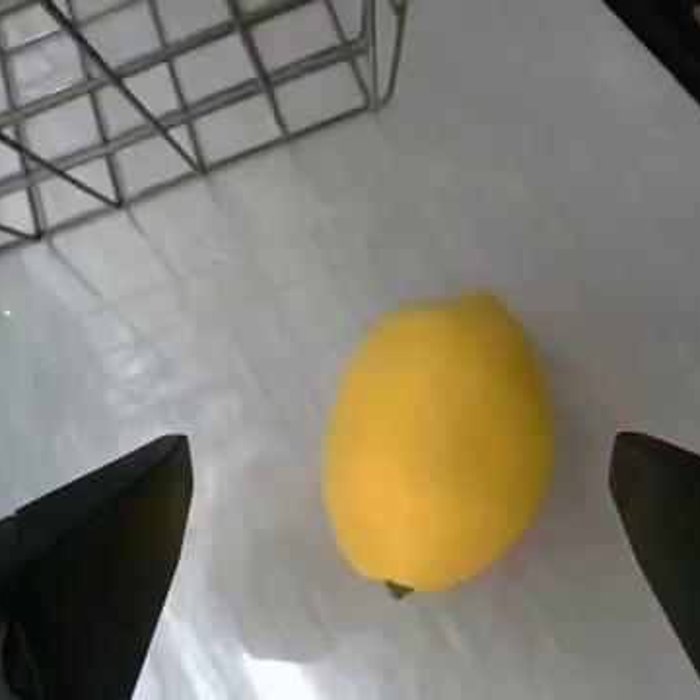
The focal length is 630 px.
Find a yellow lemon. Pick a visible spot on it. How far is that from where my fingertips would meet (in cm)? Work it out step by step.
Where the fingertips would meet: pixel (401, 466), depth ≈ 11.0 cm
Yellow lemon: pixel (438, 440), depth ≈ 11.5 cm
Forward = object depth - fingertip depth = 11.5 - 11.0 = 0.5 cm
Right of the fingertips ≈ 0.7 cm
Down from the fingertips ≈ -0.4 cm
Straight-line distance = sqrt(forward^2 + right^2 + down^2) = sqrt(0.5^2 + 0.7^2 + (-0.4)^2) = 0.9 cm
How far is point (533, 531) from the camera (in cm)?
15.7
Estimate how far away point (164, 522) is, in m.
0.094
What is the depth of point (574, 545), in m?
0.155
